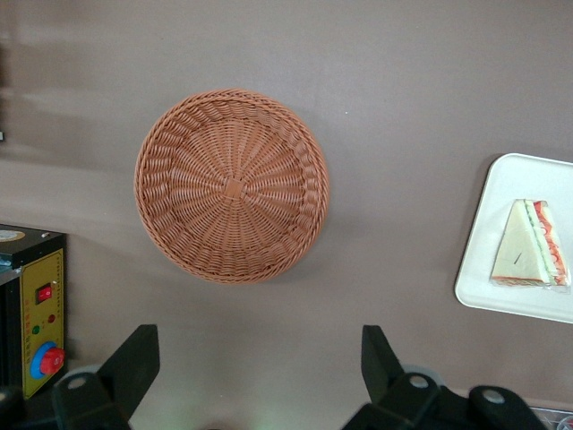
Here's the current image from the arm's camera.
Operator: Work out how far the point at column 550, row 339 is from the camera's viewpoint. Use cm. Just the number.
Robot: 61.7
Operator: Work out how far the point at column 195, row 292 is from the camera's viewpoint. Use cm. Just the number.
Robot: 61.4
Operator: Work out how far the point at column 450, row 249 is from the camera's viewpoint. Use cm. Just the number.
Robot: 58.7
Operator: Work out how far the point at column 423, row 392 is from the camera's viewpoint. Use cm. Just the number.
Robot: 9.9
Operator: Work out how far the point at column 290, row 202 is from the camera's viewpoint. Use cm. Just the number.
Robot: 56.3
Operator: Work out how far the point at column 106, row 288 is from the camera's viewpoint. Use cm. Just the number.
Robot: 61.6
